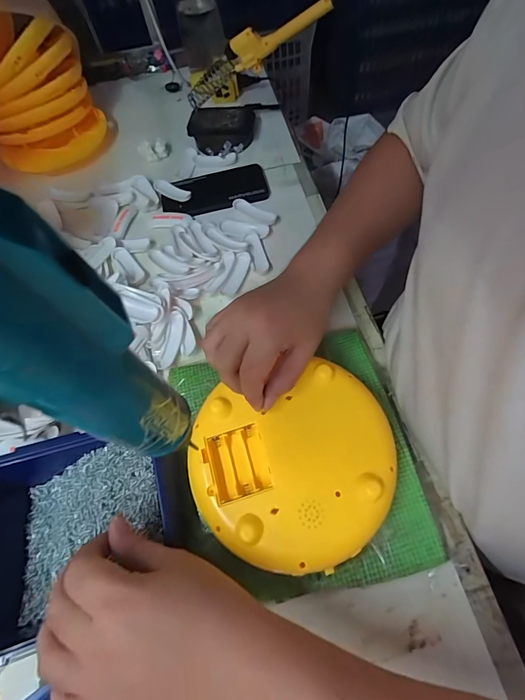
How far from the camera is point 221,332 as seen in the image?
0.311 meters

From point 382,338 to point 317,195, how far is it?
9.72 inches

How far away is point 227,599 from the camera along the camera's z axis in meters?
0.243

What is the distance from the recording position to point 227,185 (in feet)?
1.702

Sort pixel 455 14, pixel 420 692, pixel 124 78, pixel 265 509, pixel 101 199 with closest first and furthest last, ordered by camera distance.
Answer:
pixel 420 692, pixel 265 509, pixel 101 199, pixel 124 78, pixel 455 14

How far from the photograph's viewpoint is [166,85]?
0.651 metres

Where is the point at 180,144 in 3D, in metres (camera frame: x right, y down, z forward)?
(-0.136, -0.345, 0.574)

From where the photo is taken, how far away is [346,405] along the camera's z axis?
1.107 feet

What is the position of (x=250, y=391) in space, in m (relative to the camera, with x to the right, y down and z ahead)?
(-0.010, 0.034, 0.314)

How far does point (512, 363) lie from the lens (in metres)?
0.226

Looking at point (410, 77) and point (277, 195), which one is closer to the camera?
point (277, 195)

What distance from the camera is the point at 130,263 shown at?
486 mm

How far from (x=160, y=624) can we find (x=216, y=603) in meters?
0.035

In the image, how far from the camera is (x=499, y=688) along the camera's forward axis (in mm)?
287

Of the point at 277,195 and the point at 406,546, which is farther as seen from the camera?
the point at 277,195

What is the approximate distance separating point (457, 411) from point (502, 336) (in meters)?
0.086

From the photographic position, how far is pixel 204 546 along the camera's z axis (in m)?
0.349

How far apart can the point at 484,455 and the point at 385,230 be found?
0.216m

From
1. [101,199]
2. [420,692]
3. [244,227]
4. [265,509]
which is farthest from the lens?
[101,199]

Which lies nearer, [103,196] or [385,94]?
[103,196]

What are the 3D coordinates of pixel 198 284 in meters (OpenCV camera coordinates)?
(-0.082, -0.086, 0.461)

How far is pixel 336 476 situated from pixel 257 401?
9.0 centimetres

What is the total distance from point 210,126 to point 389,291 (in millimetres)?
395
